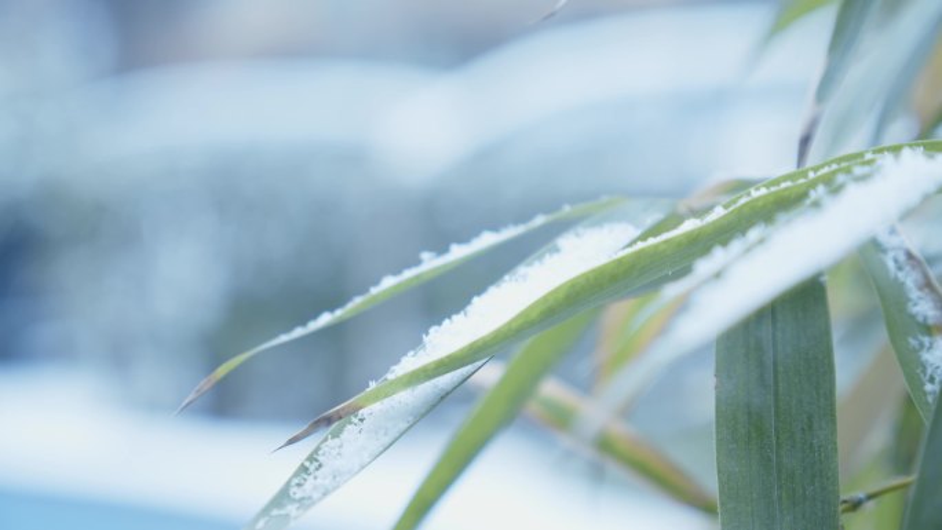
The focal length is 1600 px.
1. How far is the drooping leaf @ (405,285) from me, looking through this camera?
Roughly 0.313m
